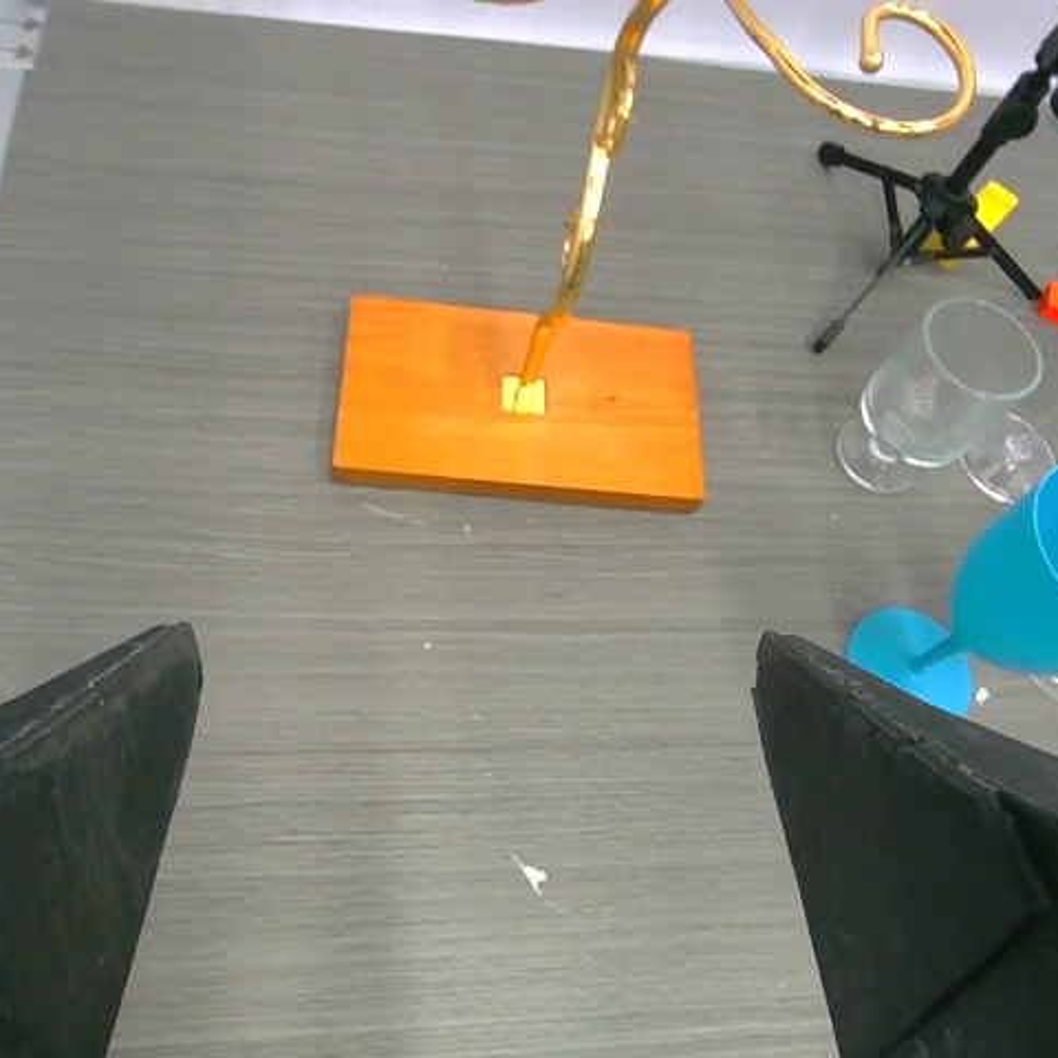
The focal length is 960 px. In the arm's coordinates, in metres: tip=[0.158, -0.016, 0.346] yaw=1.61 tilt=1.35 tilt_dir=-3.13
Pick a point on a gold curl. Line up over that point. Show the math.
Gold curl: pixel (618, 115)
Going straight down, the gripper lands at: (385, 900)
Error right in the picture ≈ 0.073 m
Error up in the picture ≈ 0.281 m
Picture right, in the arm's axes = (cos(yaw), sin(yaw)) = (cos(1.61), sin(1.61)) = (-0.039, 0.999)
Picture up, in the arm's axes = (-sin(yaw), cos(yaw)) = (-0.999, -0.039)
Move = error right · picture right + error up · picture up = 0.073 · (-0.039, 0.999) + 0.281 · (-0.999, -0.039) = (-0.284, 0.062) m
New position = tip + move = (0.158, -0.016) + (-0.284, 0.062) = (-0.126, 0.046) m
Length of the move = √((-0.284)² + 0.062²) = 0.291 m
Already lined up (within 0.02 m)? 0.291 ≥ 0.02, so no
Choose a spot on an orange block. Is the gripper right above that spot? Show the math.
Orange block: pixel (430, 435)
Going straight down, the gripper lands at: (385, 900)
Error right in the picture ≈ 0.013 m
Error up in the picture ≈ 0.245 m
Picture right, in the arm's axes = (cos(yaw), sin(yaw)) = (cos(1.61), sin(1.61)) = (-0.039, 0.999)
Picture up, in the arm's axes = (-sin(yaw), cos(yaw)) = (-0.999, -0.039)
Move = error right · picture right + error up · picture up = 0.013 · (-0.039, 0.999) + 0.245 · (-0.999, -0.039) = (-0.245, 0.003) m
New position = tip + move = (0.158, -0.016) + (-0.245, 0.003) = (-0.087, -0.013) m
Length of the move = √((-0.245)² + 0.003²) = 0.245 m
Lined up (within 0.02 m)? 0.245 ≥ 0.02, so no
